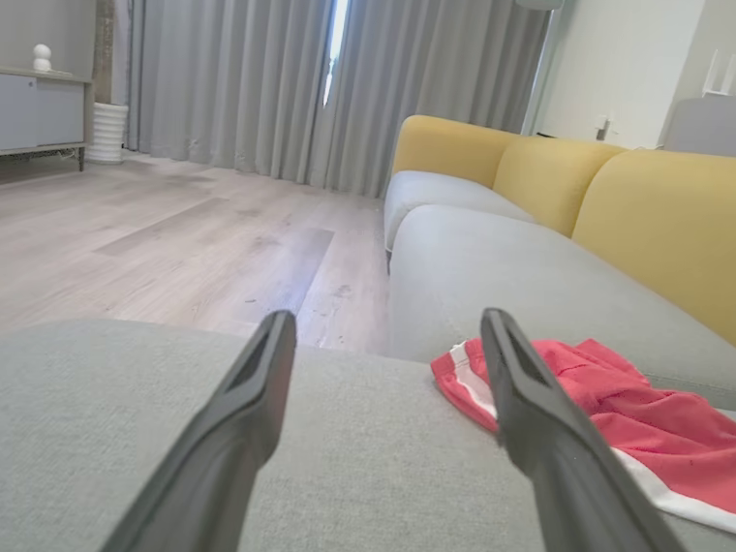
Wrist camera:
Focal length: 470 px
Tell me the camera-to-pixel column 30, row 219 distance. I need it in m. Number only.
1.78

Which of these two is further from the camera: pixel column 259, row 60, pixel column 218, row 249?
pixel column 259, row 60

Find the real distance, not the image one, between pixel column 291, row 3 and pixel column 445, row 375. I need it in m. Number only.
3.60

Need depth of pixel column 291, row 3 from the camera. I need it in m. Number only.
3.34

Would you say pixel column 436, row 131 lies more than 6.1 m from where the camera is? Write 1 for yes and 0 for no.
0

